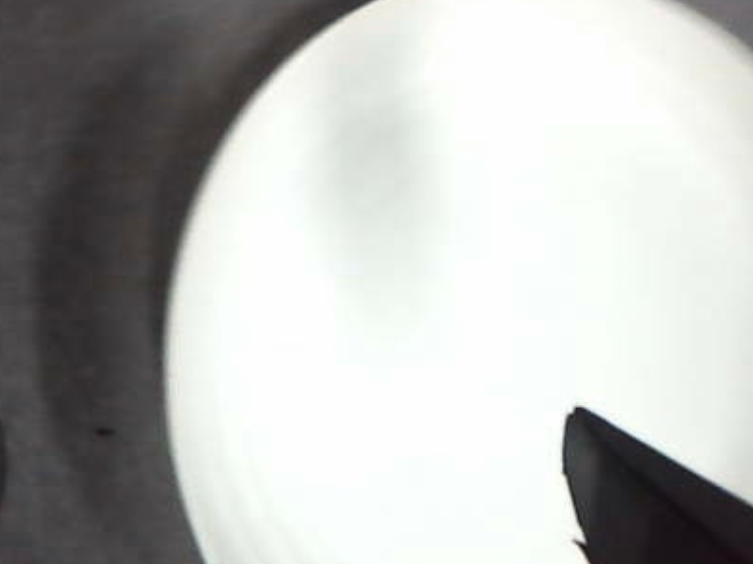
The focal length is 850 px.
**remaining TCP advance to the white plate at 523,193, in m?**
0.124 m

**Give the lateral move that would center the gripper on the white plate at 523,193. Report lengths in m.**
0.065 m to the right

